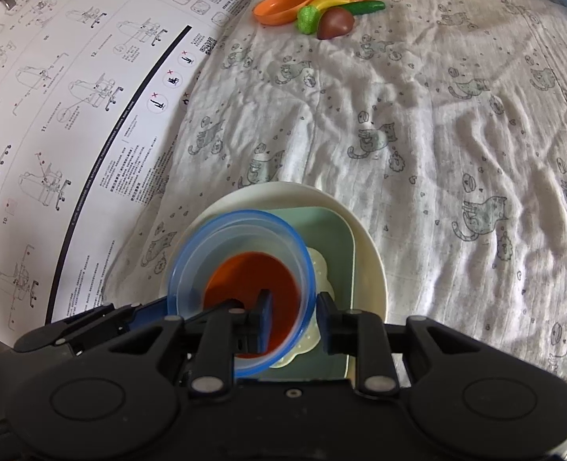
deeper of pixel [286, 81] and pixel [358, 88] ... Pixel [286, 81].
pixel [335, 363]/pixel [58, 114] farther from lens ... Pixel [58, 114].
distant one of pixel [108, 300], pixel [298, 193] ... Pixel [108, 300].
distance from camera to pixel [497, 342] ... 0.143 m.
